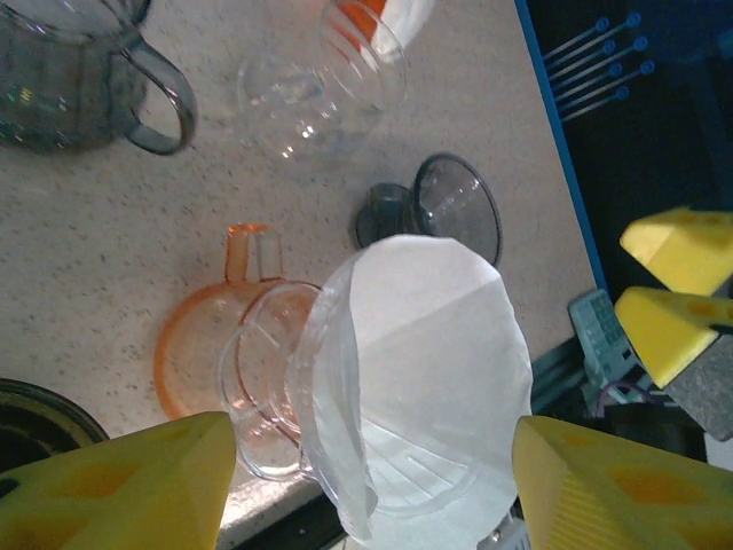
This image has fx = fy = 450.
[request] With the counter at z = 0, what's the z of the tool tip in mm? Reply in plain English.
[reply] The drop is 207 mm.
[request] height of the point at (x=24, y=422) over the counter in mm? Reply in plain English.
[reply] Its height is 68 mm.
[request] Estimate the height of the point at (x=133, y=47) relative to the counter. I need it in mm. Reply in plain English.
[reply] Its height is 85 mm.
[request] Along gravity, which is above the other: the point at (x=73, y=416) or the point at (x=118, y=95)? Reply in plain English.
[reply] The point at (x=73, y=416) is higher.
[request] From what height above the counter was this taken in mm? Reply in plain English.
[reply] It's 282 mm up.
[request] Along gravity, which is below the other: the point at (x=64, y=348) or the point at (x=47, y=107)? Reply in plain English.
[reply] It's the point at (x=64, y=348).
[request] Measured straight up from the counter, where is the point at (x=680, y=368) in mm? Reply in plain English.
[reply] Its height is 223 mm.
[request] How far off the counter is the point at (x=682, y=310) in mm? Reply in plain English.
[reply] Its height is 228 mm.
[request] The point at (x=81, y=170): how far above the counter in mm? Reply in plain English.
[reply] It's 0 mm up.
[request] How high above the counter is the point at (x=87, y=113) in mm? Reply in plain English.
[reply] It's 43 mm up.
